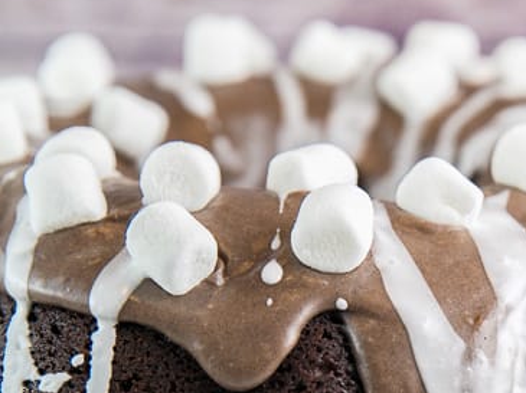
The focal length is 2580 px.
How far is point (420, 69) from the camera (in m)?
0.508
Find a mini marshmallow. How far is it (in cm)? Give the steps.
Position in the image: (172, 246)
Endpoints: (137, 212), (205, 278)
Apparent size = √((205 - 137)² + (278 - 212)²) = 95 px
True size ≈ 1.4 cm
Distance = focal length × true size / apparent size = 2580 × 1.4 / 95 = 38.0 cm
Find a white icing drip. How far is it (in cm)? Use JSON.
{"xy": [477, 382], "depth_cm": 38.8}
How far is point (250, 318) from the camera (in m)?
0.384
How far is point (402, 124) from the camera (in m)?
0.508
